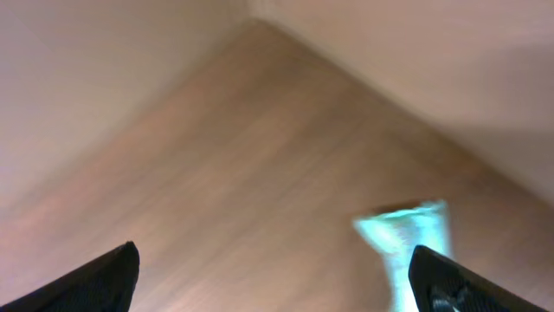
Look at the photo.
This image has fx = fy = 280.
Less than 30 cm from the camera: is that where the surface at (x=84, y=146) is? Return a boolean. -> false
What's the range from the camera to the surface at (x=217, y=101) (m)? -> 0.408 m
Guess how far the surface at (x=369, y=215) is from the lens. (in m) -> 0.314 m
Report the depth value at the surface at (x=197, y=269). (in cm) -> 31.3 cm
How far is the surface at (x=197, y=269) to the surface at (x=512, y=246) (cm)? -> 33.1 cm
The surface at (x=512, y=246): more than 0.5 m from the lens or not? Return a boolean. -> false
